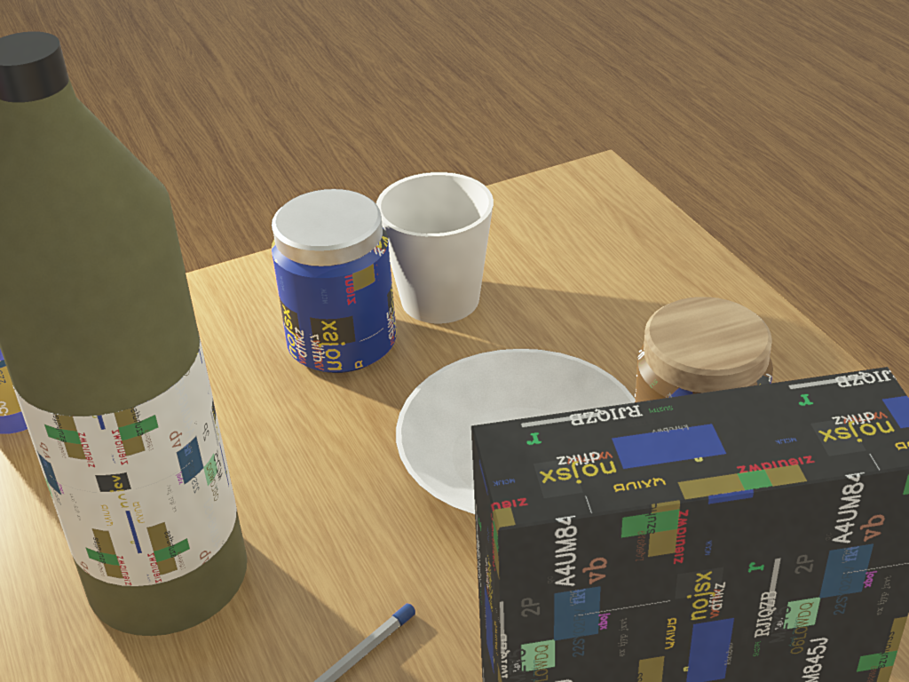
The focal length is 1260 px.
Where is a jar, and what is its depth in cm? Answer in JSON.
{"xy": [334, 280], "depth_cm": 76.1}
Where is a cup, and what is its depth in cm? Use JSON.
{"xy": [438, 260], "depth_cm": 80.8}
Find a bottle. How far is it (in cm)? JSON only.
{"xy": [109, 357], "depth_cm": 54.1}
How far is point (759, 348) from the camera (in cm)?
59.8
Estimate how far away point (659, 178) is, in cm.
255.2
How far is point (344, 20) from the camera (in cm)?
319.6
